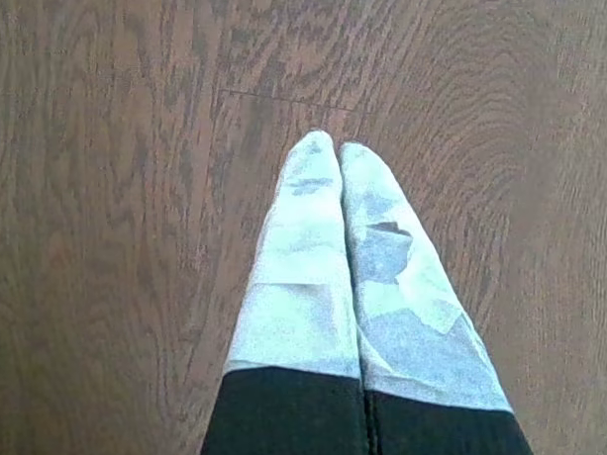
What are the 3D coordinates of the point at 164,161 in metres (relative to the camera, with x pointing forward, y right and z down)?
(0.531, -0.118, -0.055)

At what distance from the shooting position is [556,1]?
1.725ft

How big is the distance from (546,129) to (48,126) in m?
0.42

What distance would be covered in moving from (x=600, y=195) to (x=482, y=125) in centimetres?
12.7

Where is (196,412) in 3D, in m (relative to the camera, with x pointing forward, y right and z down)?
(0.583, -0.098, 0.168)

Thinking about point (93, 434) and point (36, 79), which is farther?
point (93, 434)

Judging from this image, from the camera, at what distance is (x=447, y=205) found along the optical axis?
1.845 feet

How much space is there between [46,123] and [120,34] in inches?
3.80

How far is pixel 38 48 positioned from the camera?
50.1 cm

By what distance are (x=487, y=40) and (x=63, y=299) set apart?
42.3cm

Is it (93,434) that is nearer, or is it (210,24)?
(210,24)

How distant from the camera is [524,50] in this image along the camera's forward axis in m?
0.53

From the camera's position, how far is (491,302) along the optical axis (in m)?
0.59

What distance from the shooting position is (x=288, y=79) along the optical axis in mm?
525

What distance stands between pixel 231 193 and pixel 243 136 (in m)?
0.05

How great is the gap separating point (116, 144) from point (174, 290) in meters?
0.14

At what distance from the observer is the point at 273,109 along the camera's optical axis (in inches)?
20.84

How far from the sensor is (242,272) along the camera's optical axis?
55.7cm

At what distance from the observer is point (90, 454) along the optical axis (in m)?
0.58

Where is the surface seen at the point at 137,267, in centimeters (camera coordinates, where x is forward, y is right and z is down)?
(54.9, -14.5, 3.5)
